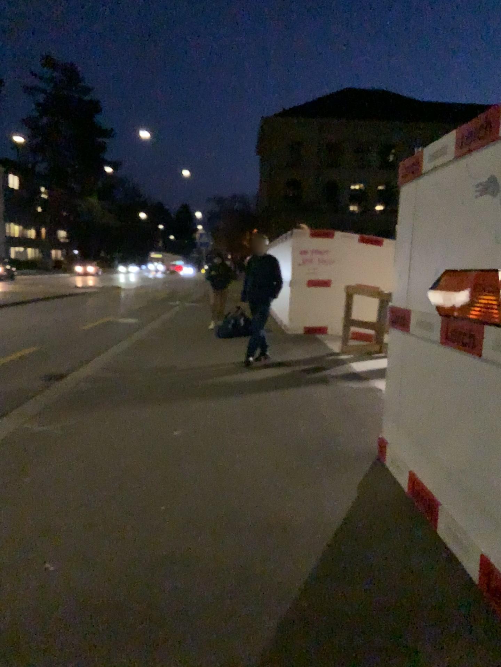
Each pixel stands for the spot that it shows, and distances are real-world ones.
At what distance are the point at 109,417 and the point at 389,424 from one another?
2499 millimetres

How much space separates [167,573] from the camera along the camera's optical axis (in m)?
2.47

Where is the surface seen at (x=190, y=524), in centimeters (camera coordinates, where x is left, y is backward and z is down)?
(31, -295, 104)

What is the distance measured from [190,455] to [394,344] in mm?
1618

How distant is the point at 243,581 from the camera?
95.3 inches

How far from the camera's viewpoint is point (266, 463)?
12.7 feet

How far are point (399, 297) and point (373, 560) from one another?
164 cm

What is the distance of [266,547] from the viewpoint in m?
2.72

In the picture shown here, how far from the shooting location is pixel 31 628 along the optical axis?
2.09 meters

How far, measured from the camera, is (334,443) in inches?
171

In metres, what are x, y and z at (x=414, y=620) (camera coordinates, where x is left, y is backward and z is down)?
(-0.65, -2.20, 1.16)

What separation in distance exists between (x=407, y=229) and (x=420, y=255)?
183 mm

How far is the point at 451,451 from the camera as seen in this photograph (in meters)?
2.81

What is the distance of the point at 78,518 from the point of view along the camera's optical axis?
299 cm

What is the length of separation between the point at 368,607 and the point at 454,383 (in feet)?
3.70

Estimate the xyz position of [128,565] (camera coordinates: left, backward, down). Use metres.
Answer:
(0.55, -2.53, 1.08)

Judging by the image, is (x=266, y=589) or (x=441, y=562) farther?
(x=441, y=562)

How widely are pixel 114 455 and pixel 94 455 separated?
0.15m

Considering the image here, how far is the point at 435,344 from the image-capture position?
2963 mm
